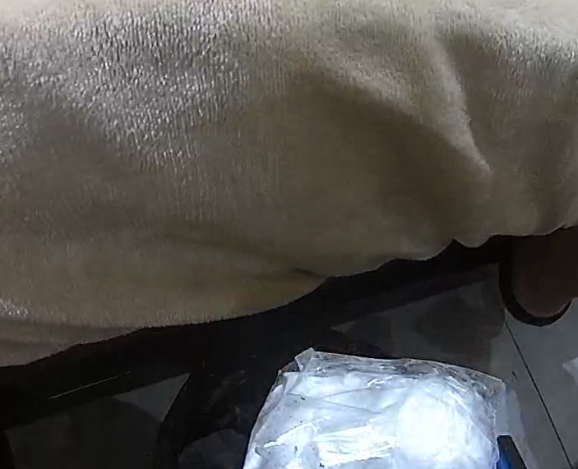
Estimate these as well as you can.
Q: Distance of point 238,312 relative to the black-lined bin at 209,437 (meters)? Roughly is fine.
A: Approx. 0.25 meters.
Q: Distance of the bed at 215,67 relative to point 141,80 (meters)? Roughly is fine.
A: Approx. 0.02 meters.
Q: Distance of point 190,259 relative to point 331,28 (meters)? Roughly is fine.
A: Approx. 0.10 meters.
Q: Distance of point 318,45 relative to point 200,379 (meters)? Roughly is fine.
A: Approx. 0.35 meters.
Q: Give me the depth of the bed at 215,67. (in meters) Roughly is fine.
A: Approx. 0.13 meters.
